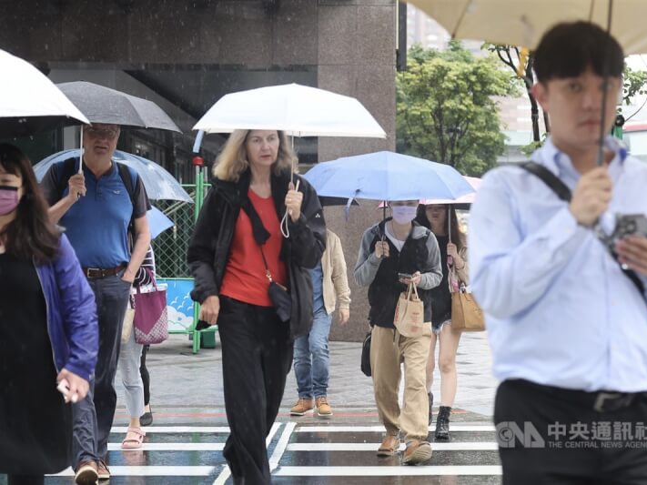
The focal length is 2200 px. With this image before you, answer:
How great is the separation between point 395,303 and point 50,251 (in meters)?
6.62

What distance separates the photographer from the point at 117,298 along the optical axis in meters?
13.1

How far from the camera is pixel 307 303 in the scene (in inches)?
446

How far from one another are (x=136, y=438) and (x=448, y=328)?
8.50ft

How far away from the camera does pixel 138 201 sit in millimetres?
13631

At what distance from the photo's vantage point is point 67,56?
3161cm

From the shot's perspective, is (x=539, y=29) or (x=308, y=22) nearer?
(x=539, y=29)

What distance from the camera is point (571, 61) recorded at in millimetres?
5696

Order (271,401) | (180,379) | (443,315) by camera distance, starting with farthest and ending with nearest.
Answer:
1. (180,379)
2. (443,315)
3. (271,401)

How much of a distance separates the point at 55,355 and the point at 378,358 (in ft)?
21.5

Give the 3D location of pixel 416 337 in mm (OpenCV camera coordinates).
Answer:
(647, 660, 15325)

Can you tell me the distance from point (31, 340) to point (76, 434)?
12.8 ft

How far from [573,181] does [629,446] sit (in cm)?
72

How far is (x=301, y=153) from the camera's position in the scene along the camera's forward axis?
138ft

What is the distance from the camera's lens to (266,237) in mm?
11338

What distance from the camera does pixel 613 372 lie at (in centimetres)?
545

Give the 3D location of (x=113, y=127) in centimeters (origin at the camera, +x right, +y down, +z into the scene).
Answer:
(-130, -71, 1363)

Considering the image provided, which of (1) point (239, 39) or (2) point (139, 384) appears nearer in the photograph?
(2) point (139, 384)

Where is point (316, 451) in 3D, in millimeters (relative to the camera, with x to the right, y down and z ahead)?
(-53, 1534, 16110)

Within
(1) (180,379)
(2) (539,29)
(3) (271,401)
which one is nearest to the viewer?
(2) (539,29)

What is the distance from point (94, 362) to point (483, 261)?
12.4 ft

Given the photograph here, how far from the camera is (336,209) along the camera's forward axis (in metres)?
31.1

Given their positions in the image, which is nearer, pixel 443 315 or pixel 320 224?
pixel 320 224
